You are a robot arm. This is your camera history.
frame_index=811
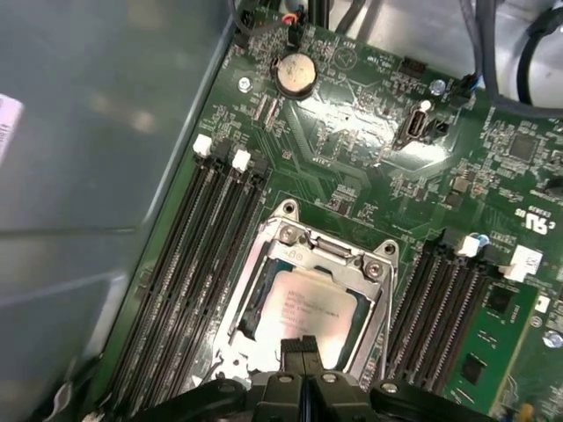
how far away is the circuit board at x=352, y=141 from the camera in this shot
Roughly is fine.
18 cm.

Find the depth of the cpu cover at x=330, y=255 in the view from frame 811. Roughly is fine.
17 cm.

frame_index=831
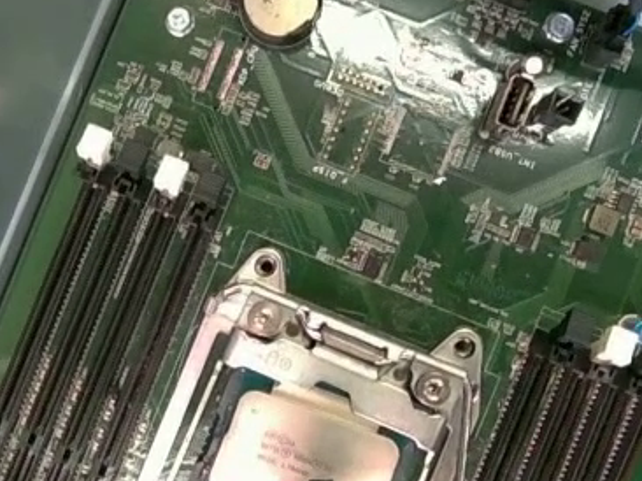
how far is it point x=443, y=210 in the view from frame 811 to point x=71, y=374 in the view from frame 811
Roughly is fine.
21 cm.

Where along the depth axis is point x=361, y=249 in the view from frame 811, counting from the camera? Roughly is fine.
18 cm.

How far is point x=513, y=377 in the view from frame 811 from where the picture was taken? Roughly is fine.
17 cm.

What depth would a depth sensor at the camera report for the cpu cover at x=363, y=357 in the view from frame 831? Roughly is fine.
18 cm.

